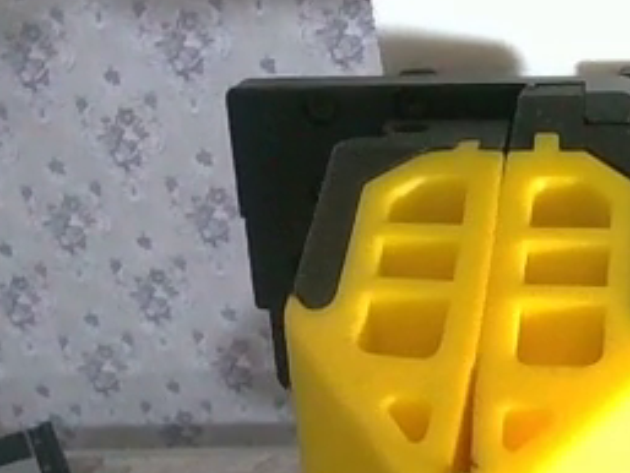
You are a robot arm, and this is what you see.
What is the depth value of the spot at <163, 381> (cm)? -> About 81.5 centimeters
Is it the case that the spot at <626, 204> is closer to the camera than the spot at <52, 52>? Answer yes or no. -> Yes
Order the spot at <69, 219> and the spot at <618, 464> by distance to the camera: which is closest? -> The spot at <618, 464>
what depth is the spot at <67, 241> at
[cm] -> About 78.1 centimeters
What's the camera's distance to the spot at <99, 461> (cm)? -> About 73.9 centimeters
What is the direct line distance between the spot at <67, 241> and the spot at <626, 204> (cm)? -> About 69.6 centimeters
